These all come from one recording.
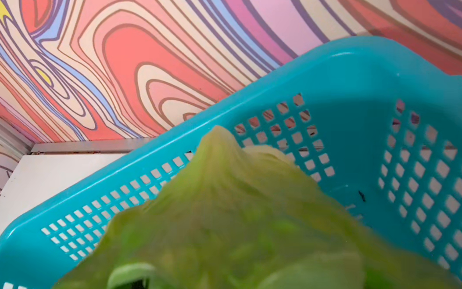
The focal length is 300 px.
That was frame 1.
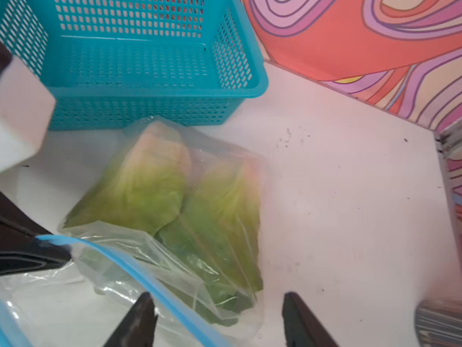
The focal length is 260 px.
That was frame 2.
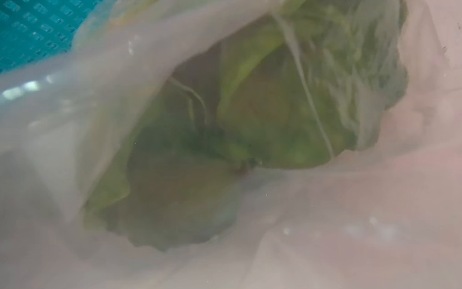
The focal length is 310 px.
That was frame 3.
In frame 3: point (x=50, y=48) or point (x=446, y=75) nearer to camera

Going with point (x=446, y=75).

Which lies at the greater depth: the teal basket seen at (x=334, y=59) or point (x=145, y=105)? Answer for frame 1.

The more distant is point (x=145, y=105).

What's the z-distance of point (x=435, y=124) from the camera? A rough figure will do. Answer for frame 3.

19 centimetres from the camera.

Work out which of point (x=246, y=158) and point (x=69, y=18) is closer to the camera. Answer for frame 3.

I'd say point (x=246, y=158).

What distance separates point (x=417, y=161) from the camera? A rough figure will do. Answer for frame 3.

Depth: 19 centimetres.

